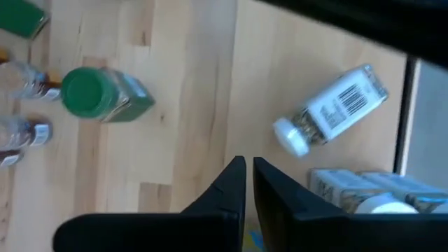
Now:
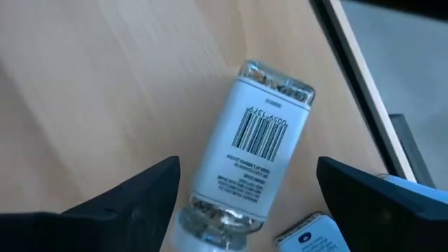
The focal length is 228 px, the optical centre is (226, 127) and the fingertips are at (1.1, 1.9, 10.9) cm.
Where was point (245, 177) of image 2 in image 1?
[334, 114]
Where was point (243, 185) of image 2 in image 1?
[331, 117]
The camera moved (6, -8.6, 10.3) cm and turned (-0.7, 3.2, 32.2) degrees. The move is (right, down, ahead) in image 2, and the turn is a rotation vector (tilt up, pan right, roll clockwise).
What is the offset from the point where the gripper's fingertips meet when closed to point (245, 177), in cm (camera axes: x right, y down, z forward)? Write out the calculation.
Same point in image 1: (334, 114)
Lens distortion: small
Without the rotation = (334, 114) rotated by (0.7, -3.2, -32.2) degrees = (296, 61)
Disparity in y = 61 - 177 = -116 px
Pixels from centre = 61 - 127 = -66 px
Depth = (focal length * move down - pixels from centre * move ahead) / disparity = (228 * (-8.6) - (-66) * 10.3) / (-116) = (-1960.8 - (-679.8)) / (-116) = -1281 / (-116) = 11.0 cm
Right of the camera = (x - centre x) * depth / focal length = (245 - 226) * 11.0 / 228 = 0.9 cm
Down from the camera = (y - centre y) * depth / focal length = (177 - 127) * 11.0 / 228 = 2.4 cm
Offset = (right, down, depth) - fingertips = (0.9, 2.4, 11.0) - (1.1, 1.9, 10.9) = (-0.2, 0.5, 0.1) cm
Would the fingertips close on that exact spot? yes
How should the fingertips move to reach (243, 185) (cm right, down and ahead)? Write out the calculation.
Same point in image 1: (331, 117)
Lens distortion: small
Without the rotation = (331, 117) rotated by (0.7, -3.2, -32.2) degrees = (295, 65)
Disparity in y = 65 - 185 = -120 px
Pixels from centre = 65 - 127 = -62 px
Depth = (focal length * move down - pixels from centre * move ahead) / disparity = (228 * (-8.6) - (-62) * 10.3) / (-120) = (-1960.8 - (-638.6)) / (-120) = -1322.2 / (-120) = 11.0 cm
Right of the camera = (x - centre x) * depth / focal length = (243 - 226) * 11.0 / 228 = 0.8 cm
Down from the camera = (y - centre y) * depth / focal length = (185 - 127) * 11.0 / 228 = 2.8 cm
Offset = (right, down, depth) - fingertips = (0.8, 2.8, 11.0) - (1.1, 1.9, 10.9) = (-0.3, 0.9, 0.1) cm
Would the fingertips close on that exact spot? yes
